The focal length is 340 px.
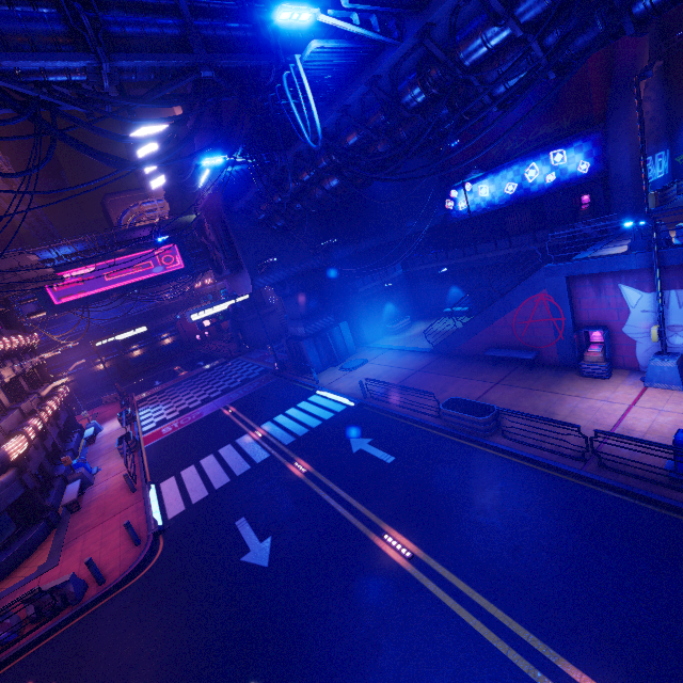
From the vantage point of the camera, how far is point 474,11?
8.09 meters

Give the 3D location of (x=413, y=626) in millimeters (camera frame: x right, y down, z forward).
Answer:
(1599, 6335, 7578)

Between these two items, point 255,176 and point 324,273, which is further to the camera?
point 324,273

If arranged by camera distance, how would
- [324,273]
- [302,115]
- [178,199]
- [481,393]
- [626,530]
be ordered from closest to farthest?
[626,530] → [302,115] → [481,393] → [324,273] → [178,199]

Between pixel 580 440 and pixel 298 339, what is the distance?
19.1m

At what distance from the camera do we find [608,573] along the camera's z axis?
734cm

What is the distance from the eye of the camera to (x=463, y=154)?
95.0 ft

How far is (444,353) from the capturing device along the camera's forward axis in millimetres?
20984

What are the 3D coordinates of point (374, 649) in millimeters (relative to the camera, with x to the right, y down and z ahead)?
(707, 6684, 7414)

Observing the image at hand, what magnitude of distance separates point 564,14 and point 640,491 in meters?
11.3

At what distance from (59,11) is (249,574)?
620 inches

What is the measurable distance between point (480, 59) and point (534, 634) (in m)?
12.9

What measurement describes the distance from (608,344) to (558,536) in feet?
27.1

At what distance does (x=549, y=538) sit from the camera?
8.47 m

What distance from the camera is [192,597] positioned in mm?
10242

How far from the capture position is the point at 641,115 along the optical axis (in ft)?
36.7

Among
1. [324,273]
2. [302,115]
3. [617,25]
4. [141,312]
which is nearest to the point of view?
[617,25]

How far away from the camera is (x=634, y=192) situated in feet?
66.7

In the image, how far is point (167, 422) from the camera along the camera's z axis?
87.4 ft

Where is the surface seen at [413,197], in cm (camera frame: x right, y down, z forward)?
(619, -1233, 2934)

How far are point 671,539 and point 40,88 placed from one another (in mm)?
18282

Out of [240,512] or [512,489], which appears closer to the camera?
[512,489]

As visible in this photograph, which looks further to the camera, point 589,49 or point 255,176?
point 255,176
